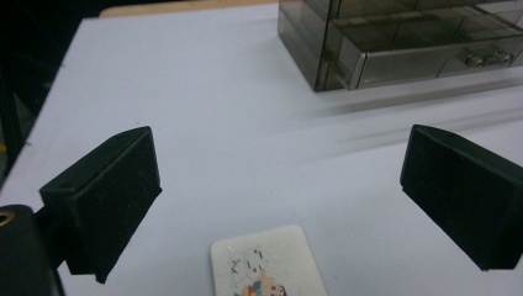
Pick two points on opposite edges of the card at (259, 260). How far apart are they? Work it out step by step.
Physical size ≈ 6.0 cm
Opposite edges: (211, 260), (313, 260)
Apparent size = 313 − 211 = 102 px
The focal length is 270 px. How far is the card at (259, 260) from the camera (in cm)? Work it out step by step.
Distance = focal length × physical size / apparent size = 270 × 6.0 / 102 = 15.9 cm
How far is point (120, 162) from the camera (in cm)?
7.2
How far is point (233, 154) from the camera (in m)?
0.214
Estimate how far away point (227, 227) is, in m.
0.171
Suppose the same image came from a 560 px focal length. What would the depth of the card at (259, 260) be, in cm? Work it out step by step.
Distance = focal length × physical size / apparent size = 560 × 6.0 / 102 = 32.9 cm
